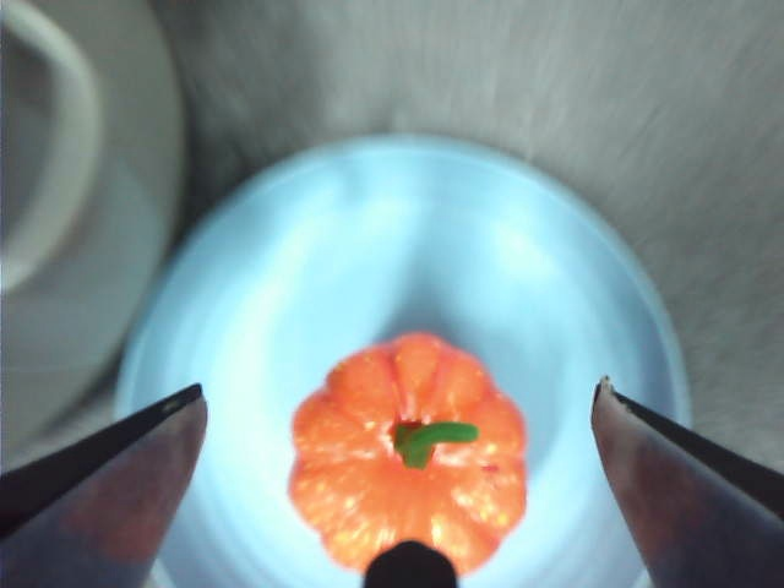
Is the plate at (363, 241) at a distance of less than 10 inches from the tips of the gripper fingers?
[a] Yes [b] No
a
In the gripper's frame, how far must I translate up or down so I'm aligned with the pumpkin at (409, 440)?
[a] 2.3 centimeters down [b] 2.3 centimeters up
a
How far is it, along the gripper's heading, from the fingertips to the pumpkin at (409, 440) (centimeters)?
1.5 centimeters.
